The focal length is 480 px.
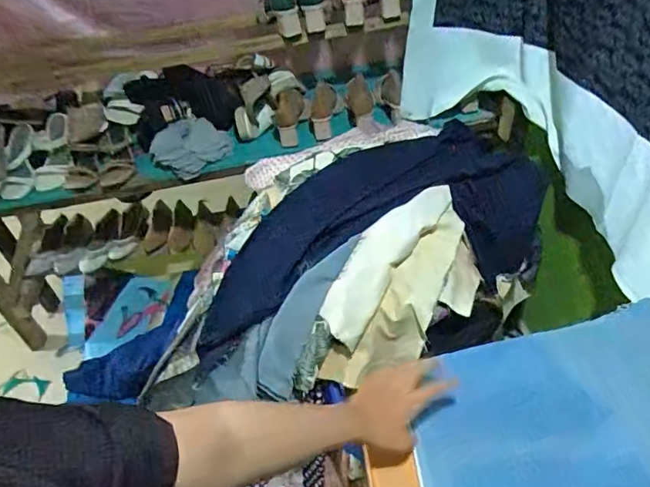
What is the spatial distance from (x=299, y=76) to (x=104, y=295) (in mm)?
1029

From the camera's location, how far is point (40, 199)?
1185mm

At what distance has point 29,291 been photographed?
161.1 centimetres

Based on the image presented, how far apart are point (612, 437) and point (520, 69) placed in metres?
0.850

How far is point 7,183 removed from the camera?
1.187 m

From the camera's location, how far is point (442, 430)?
2.040 ft

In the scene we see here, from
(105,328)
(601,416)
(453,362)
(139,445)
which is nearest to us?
(139,445)

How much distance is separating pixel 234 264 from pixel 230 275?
3.0 cm

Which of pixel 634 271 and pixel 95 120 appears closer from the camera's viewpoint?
pixel 634 271

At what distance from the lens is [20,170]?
3.959ft

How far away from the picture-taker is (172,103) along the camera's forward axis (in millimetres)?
1356

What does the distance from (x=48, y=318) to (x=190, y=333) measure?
2.607ft

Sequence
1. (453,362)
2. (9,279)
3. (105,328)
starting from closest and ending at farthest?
(453,362)
(9,279)
(105,328)

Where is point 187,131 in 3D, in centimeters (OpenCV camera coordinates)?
(-36.4, -29.8, 129.3)

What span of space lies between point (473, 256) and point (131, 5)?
1.006m

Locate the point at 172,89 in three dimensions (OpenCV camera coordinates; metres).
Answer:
(-0.442, -0.447, 1.415)

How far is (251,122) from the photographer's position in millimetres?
1289

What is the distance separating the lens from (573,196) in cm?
104.2

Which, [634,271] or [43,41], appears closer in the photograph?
[634,271]

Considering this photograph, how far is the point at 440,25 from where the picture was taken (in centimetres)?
115.8

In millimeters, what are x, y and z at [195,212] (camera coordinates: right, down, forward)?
(-469, -113, 1763)

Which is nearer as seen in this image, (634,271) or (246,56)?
(634,271)

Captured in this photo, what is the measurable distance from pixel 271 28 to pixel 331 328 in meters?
0.756
